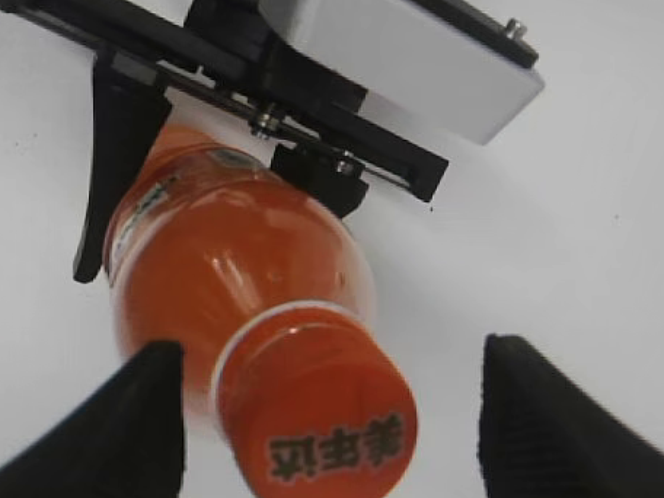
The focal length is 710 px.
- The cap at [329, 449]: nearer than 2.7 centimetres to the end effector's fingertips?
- Yep
